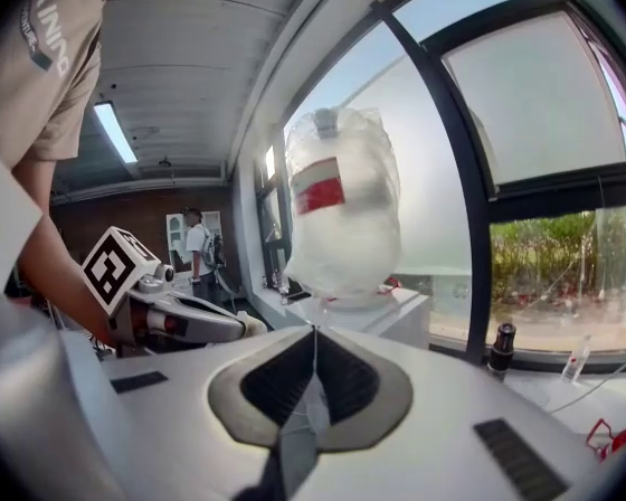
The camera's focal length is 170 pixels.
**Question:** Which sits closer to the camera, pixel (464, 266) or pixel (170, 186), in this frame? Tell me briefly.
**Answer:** The closer one is pixel (464, 266).

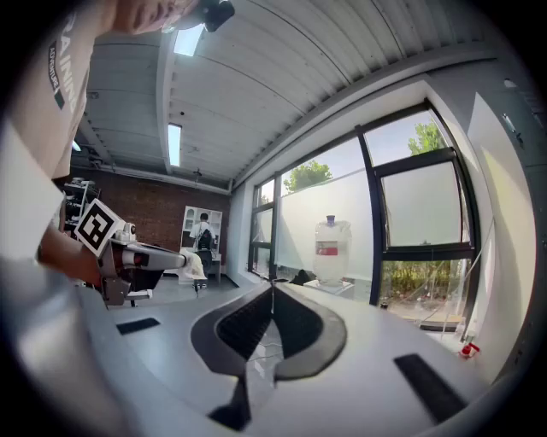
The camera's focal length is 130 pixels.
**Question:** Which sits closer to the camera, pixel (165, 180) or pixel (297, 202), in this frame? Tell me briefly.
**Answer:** The closer one is pixel (297, 202).

